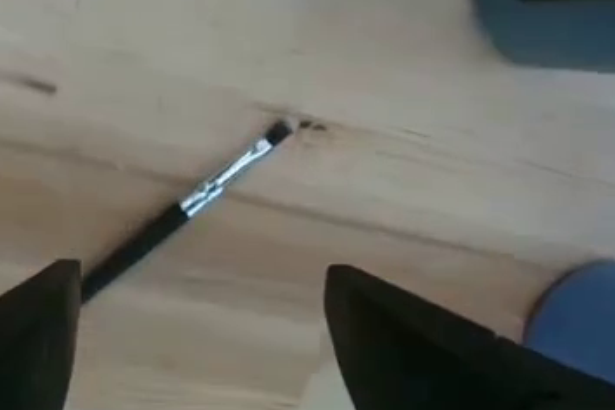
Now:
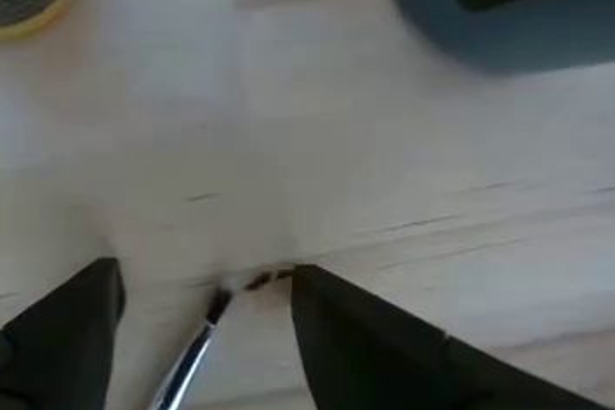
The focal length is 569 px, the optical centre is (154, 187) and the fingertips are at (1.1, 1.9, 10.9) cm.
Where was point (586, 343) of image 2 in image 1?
[467, 253]
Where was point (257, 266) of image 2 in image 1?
[307, 116]
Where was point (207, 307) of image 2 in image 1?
[266, 130]
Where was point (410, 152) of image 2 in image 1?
[425, 83]
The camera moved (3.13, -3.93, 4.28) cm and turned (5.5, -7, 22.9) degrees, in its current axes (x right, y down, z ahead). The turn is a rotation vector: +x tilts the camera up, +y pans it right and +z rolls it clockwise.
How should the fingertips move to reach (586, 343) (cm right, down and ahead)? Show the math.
In image 1: (467, 253)
Lens distortion: small
Without the rotation = (467, 253) rotated by (-5.5, 7, -22.9) degrees = (577, 162)
Disparity in y = 162 - 343 = -181 px
Pixels from centre = 162 - 187 = -25 px
Depth = (focal length × move down - pixels from centre × move ahead) / disparity = (569 × (-3.93) - (-25) × 4.28) / (-181) = (-2236.17 - (-107)) / (-181) = -2129.17 / (-181) = 11.8 cm
Right of the camera = (x - centre x) × depth / focal length = (586 - 154) × 11.8 / 569 = 9.0 cm
Down from the camera = (y - centre y) × depth / focal length = (343 - 187) × 11.8 / 569 = 3.2 cm
From the fingertips = (right, down, depth) - fingertips = (9.0, 3.2, 11.8) - (1.1, 1.9, 10.9) = (7.9, 1.3, 0.9) cm
Between the fingers? no
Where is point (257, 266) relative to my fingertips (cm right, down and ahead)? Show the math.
In image 1: (307, 116)
Lens distortion: small
Without the rotation = (307, 116) rotated by (-5.5, 7, -22.9) degrees = (350, 99)
Disparity in y = 99 - 266 = -167 px
Pixels from centre = 99 - 187 = -88 px
Depth = (focal length × move down - pixels from centre × move ahead) / disparity = (569 × (-3.93) - (-88) × 4.28) / (-167) = (-2236.17 - (-376.64)) / (-167) = -1859.53 / (-167) = 11.1 cm
Right of the camera = (x - centre x) × depth / focal length = (257 - 154) × 11.1 / 569 = 2.0 cm
Down from the camera = (y - centre y) × depth / focal length = (266 - 187) × 11.1 / 569 = 1.5 cm
From the fingertips = (right, down, depth) - fingertips = (2.0, 1.5, 11.1) - (1.1, 1.9, 10.9) = (0.9, -0.4, 0.2) cm
Between the fingers? yes
